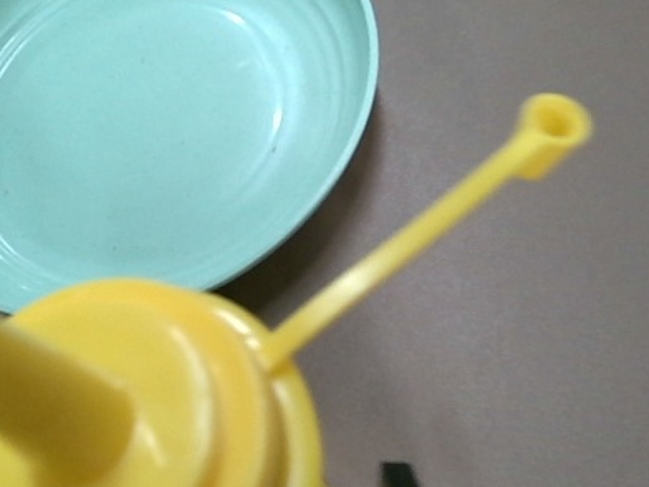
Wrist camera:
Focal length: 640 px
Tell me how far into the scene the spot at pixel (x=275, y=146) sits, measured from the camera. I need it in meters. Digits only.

0.247

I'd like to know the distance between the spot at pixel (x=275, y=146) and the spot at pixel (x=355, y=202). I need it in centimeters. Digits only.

3.8

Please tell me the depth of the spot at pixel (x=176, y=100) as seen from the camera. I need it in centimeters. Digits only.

26.3

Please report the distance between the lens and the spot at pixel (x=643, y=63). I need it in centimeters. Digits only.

24.8

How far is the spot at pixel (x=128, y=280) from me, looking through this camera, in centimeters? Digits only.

10.3

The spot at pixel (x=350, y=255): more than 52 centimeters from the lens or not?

No.

